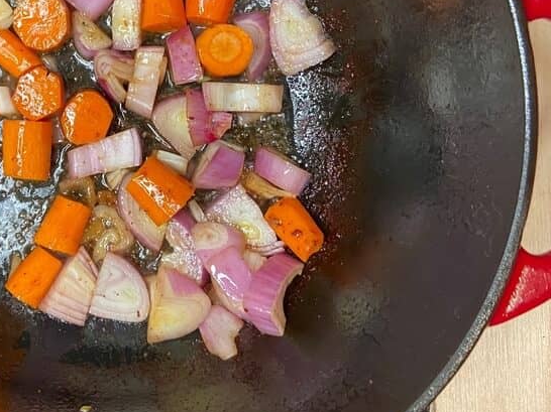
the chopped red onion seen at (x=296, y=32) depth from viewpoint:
49.5cm
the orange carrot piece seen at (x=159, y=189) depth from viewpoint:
48.2cm
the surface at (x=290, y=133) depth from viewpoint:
50.2cm
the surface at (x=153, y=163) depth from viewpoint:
48.7cm
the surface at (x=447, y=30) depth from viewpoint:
45.1cm
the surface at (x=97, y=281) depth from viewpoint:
48.9cm
